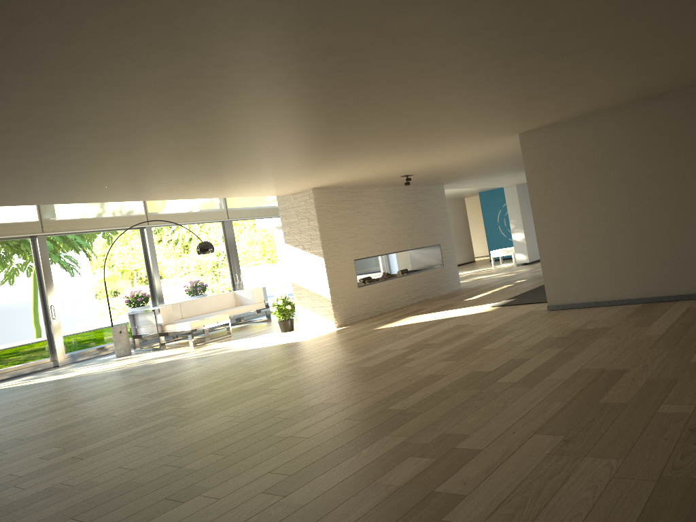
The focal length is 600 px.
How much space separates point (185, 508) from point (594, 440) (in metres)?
1.79

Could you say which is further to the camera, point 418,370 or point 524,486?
point 418,370

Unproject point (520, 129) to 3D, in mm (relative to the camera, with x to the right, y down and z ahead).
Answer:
(1807, -1293, 6295)

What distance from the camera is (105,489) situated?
3.06 meters

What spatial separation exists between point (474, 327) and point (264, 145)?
291 centimetres

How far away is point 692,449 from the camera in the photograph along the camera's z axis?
7.63ft

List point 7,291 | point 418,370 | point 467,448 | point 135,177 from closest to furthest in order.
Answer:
point 467,448 < point 418,370 < point 135,177 < point 7,291

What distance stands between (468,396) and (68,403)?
4153 mm

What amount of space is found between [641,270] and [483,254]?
17.2 metres

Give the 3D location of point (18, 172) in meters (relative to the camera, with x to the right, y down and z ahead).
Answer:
(-2.38, -0.58, 4.34)

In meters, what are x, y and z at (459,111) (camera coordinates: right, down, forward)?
(0.90, -1.14, 4.87)

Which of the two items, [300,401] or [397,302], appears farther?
[397,302]

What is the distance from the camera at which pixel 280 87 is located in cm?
337

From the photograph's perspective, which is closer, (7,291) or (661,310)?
(661,310)

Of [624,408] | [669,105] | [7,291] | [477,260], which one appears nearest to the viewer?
[624,408]

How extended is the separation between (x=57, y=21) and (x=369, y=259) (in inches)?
563

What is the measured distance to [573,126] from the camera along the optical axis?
6.19 metres

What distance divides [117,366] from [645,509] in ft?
24.8

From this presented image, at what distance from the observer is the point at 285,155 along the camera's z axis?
5.47 metres

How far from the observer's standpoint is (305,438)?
334cm

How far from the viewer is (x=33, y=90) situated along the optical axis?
9.09 feet

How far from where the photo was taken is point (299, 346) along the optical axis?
280 inches

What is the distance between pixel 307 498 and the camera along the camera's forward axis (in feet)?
8.18
